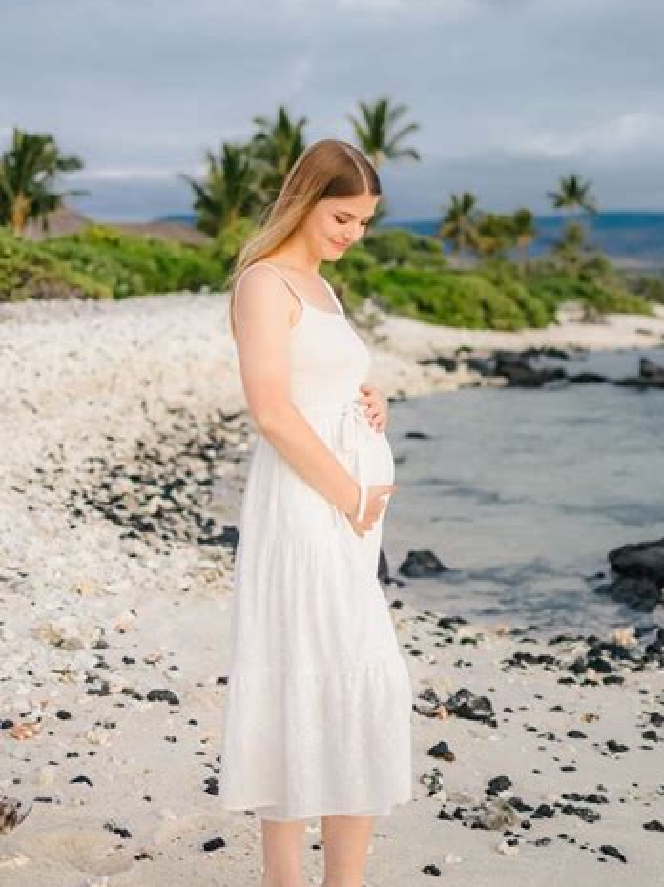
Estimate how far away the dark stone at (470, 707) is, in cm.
695.7
